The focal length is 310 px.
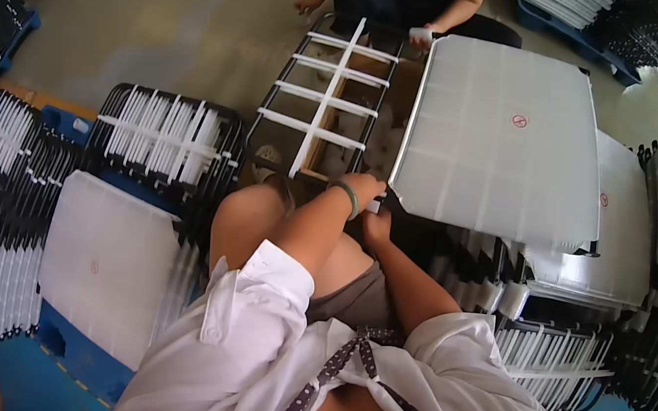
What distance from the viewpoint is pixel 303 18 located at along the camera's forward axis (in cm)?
112.5

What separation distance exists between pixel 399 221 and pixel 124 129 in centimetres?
92.1

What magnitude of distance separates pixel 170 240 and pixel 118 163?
1.171ft

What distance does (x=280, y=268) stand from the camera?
313mm

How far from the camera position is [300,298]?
1.074ft

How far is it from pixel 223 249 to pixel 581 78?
956 millimetres

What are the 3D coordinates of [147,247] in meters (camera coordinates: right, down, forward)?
(-0.475, 0.121, 0.692)

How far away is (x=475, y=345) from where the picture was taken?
0.32m

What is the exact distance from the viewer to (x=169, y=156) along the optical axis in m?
0.79

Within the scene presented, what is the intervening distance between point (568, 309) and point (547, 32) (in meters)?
1.63

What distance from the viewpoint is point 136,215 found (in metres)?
0.70

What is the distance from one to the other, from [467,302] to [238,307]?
1.592 feet

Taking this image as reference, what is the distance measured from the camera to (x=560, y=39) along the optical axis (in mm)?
1316

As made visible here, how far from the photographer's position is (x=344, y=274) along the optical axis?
19.14 inches

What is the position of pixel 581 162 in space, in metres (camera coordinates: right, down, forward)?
(0.558, -0.078, 0.495)

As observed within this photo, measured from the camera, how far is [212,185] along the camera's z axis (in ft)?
2.58

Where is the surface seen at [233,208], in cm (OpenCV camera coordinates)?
(-16.4, 0.7, 50.4)
